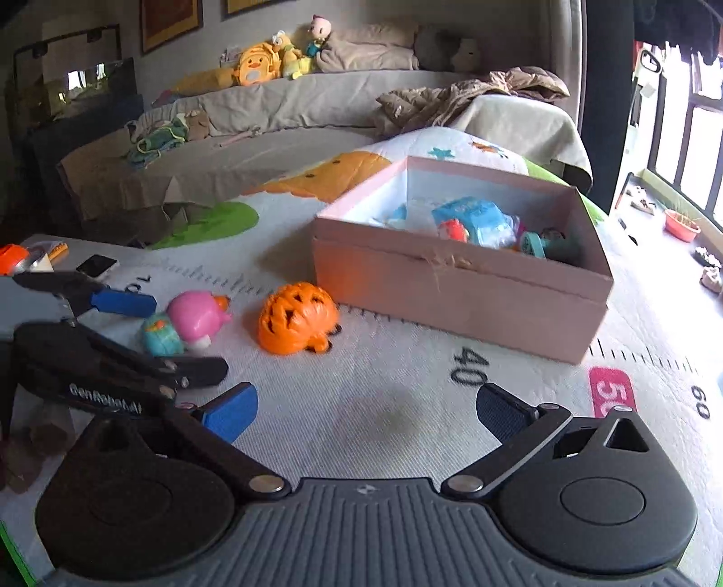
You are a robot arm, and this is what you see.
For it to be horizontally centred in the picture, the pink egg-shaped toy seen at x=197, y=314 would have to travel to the right.
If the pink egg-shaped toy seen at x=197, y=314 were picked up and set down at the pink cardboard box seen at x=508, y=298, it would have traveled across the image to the right.
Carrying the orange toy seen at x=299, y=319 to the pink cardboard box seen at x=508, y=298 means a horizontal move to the right in the frame.
